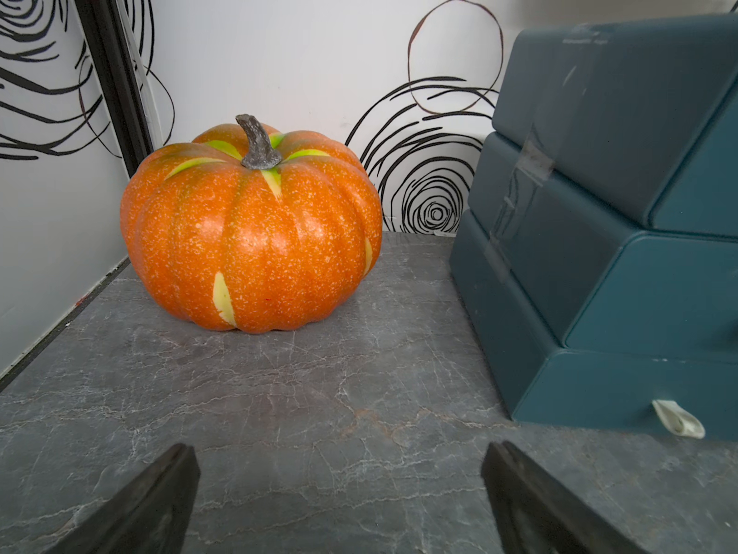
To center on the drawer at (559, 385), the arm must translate right.
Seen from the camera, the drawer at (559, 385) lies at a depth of 21 centimeters.
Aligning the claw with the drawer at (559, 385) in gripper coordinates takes 15 centimeters right and 6 centimeters down.
